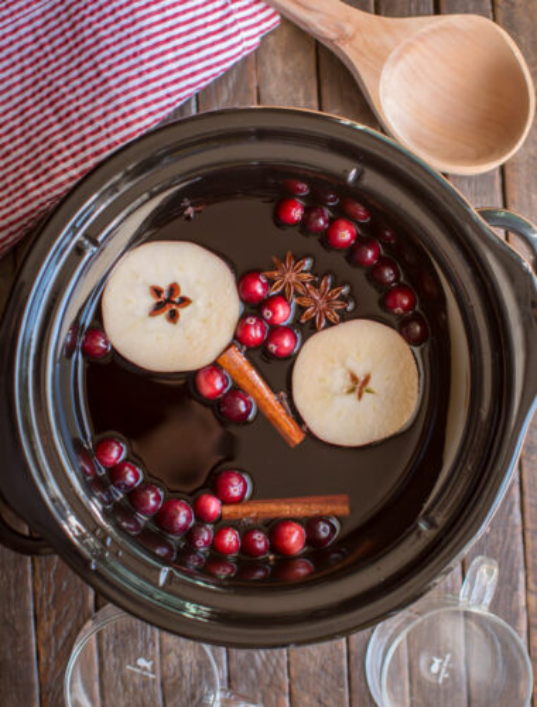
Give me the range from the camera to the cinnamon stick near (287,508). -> It's 23.2 in away.
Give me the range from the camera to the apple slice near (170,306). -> It's 22.8 in away.
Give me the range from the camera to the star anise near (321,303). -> It's 23.2 in away.
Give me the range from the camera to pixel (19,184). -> It's 24.6 in away.
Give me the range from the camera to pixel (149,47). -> It's 24.1 in away.
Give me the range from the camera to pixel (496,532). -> It's 25.6 in away.
